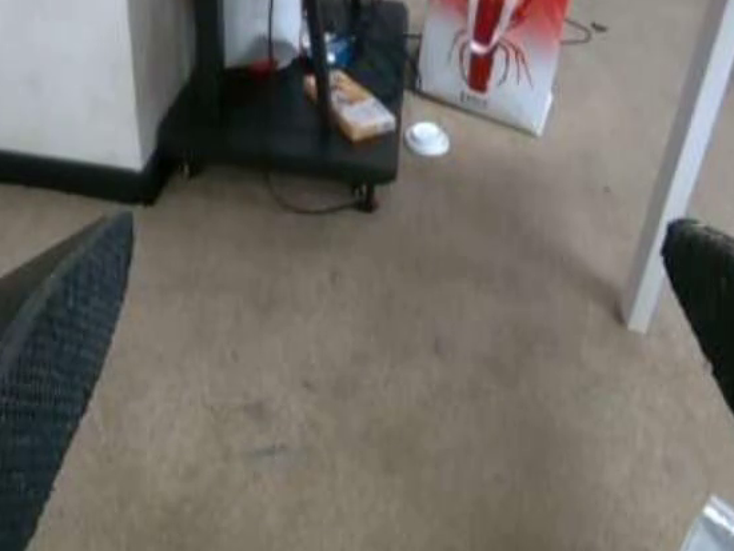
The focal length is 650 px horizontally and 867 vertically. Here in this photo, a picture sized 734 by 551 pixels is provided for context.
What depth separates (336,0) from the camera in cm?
156.1

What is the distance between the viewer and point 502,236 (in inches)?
44.57

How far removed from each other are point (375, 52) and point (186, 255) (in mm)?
585

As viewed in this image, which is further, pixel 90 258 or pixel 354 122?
pixel 354 122

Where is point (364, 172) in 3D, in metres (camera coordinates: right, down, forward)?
(-0.005, -0.131, 1.093)

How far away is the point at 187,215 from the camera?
1079mm

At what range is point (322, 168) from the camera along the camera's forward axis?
1094 millimetres

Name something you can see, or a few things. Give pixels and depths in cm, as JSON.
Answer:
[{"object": "standing red-and-white bag", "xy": [499, 16], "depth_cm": 130.8}]

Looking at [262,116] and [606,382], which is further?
[262,116]

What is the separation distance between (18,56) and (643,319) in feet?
3.32

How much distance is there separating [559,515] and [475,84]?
80.8 centimetres

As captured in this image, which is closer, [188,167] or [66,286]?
[66,286]

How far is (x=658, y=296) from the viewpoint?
1050 millimetres

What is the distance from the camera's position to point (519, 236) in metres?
1.14

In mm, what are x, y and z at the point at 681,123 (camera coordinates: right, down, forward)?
(414, -151, 862)

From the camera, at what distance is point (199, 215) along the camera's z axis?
108.3 centimetres

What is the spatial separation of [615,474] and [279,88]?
0.78 metres

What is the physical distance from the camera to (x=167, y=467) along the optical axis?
753 mm
